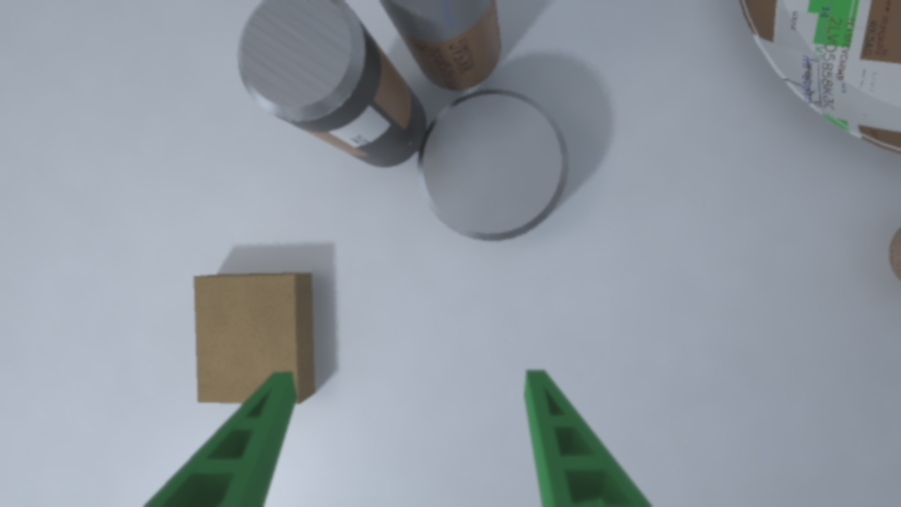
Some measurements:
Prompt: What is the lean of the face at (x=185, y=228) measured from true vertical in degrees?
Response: 90

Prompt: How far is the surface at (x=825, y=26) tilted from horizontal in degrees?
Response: 0

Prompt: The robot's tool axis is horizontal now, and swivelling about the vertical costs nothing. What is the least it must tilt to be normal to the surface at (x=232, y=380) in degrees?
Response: 90

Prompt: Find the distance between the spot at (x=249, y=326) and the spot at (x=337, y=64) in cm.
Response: 18.8

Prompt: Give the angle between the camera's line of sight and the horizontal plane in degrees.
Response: 82

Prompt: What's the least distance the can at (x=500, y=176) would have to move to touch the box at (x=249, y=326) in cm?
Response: 9.2

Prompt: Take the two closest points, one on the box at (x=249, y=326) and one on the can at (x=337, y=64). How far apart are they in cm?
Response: 7.9

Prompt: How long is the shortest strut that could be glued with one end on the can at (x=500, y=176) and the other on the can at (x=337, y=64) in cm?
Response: 0.6

